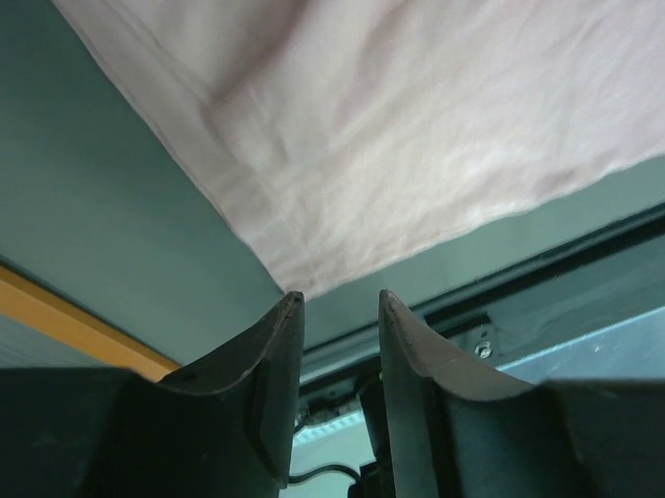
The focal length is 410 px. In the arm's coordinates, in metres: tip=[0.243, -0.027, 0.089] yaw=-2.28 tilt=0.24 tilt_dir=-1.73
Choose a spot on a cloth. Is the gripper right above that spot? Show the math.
Cloth: pixel (281, 140)
Where the gripper would land: (310, 185)
Error right in the picture ≈ -0.013 m
Error up in the picture ≈ 0.038 m
Picture right, in the arm's axes = (cos(yaw), sin(yaw)) = (cos(-2.28), sin(-2.28)) = (-0.651, -0.759)
Picture up, in the arm's axes = (-sin(yaw), cos(yaw)) = (0.759, -0.651)
Move = error right × picture right + error up × picture up = -0.013 × (-0.651, -0.759) + 0.038 × (0.759, -0.651) = (0.037, -0.015) m
Goal = tip + move = (0.243, -0.027) + (0.037, -0.015) = (0.280, -0.042) m
Length of the move = √(0.037² + (-0.015)²) = 0.040 m
Lined up (within 0.02 m)? 0.040 ≥ 0.02, so no
